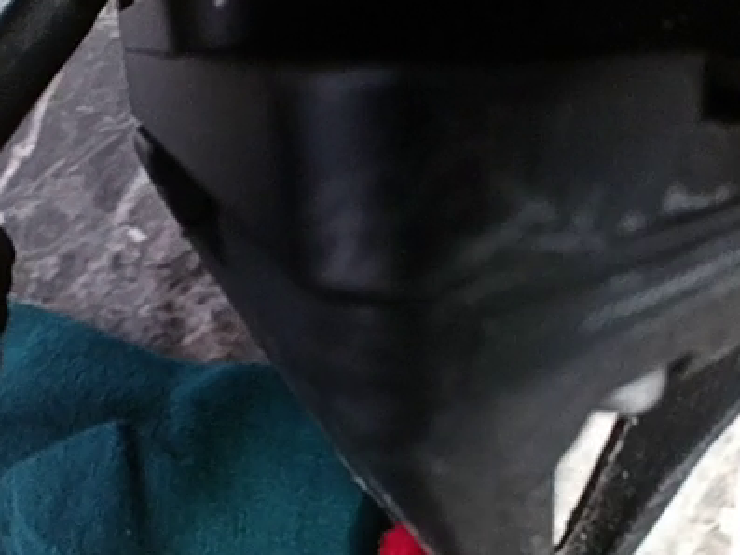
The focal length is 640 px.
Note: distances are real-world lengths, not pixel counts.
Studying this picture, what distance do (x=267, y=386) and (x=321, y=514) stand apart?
0.024 m

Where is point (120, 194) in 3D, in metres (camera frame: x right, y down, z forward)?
(-0.052, -0.017, 0.125)

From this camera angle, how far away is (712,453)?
4.33 inches

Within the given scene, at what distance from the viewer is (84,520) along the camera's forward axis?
0.101m

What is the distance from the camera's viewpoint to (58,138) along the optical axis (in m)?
0.128

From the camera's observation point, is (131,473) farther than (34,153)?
No

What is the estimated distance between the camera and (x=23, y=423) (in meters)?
0.112

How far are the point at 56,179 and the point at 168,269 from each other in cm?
3.5

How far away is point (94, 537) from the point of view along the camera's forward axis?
0.100 meters

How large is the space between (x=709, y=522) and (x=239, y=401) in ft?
0.305

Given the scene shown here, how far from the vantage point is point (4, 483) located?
0.107 meters

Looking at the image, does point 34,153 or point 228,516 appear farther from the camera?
point 34,153

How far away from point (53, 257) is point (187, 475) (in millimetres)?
53

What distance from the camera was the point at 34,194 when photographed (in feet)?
0.412

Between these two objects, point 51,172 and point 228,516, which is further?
point 51,172

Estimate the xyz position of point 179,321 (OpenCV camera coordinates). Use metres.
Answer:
(-0.036, 0.008, 0.118)

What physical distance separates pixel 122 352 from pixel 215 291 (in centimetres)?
2.1

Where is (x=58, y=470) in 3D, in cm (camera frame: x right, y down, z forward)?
(-5.7, 3.4, 10.4)

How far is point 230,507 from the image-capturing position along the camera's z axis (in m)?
0.106

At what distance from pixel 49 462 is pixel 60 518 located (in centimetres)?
1.1

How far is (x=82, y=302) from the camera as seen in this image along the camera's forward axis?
12.0 centimetres
